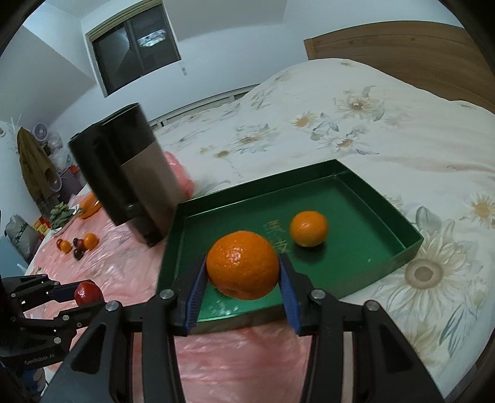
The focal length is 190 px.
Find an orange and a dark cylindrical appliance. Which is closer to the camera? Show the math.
Orange: pixel (241, 260), depth: about 9.5 cm
Dark cylindrical appliance: pixel (121, 160), depth: about 23.7 cm
Compare the depths: 9.5 < 23.7
Answer: orange
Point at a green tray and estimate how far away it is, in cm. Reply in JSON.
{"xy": [370, 240], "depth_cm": 19.7}
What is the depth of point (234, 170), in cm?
42.0
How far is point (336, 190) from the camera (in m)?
0.288
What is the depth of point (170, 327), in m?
0.061
